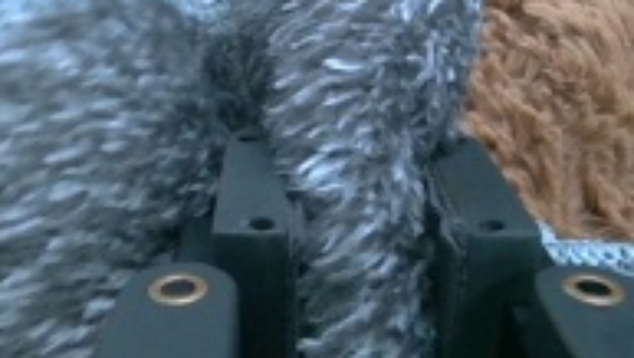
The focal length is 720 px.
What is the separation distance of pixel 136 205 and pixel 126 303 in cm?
2.9

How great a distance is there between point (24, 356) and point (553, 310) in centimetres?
6.6

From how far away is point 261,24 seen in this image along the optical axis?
10.8cm

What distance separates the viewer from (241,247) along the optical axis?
82 millimetres

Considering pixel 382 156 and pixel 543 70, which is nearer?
pixel 382 156

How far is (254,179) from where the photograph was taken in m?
0.094

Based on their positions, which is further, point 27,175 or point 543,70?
point 543,70

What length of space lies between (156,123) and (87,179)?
0.013 metres

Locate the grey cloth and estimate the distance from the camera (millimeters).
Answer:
(330, 96), 96 millimeters

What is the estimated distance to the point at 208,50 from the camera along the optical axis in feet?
0.394

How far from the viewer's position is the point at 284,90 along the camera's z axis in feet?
0.327

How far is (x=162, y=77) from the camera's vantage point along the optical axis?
0.110m

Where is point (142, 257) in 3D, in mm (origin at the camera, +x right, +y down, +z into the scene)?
(-24, 11, 99)

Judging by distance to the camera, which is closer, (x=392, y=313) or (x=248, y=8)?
(x=392, y=313)

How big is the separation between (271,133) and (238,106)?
0.057 ft

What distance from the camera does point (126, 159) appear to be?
10.1 cm

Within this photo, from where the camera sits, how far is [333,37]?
0.100 m

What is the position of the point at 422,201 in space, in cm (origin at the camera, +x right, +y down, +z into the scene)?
(1.4, 0.3, 9.5)
